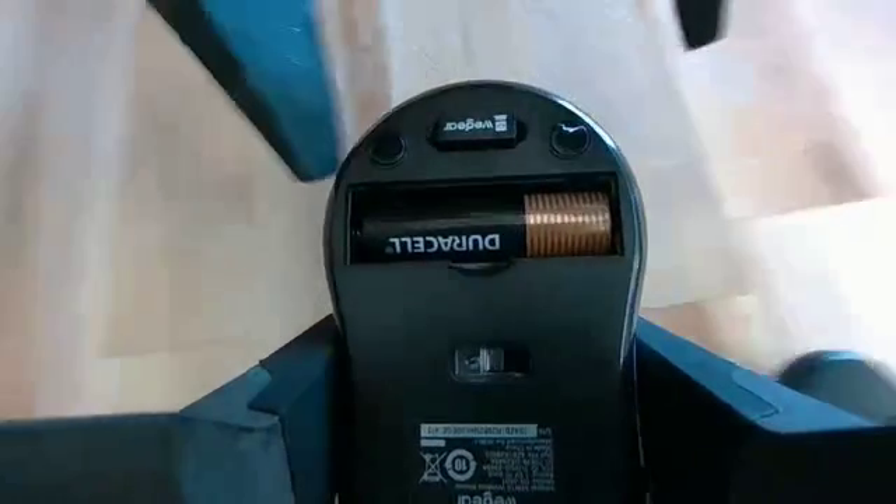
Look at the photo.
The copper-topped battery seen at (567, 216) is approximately 16 millimeters in width.
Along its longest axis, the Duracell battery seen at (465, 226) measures 50 millimeters.
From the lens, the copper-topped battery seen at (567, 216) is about 87 millimeters away.
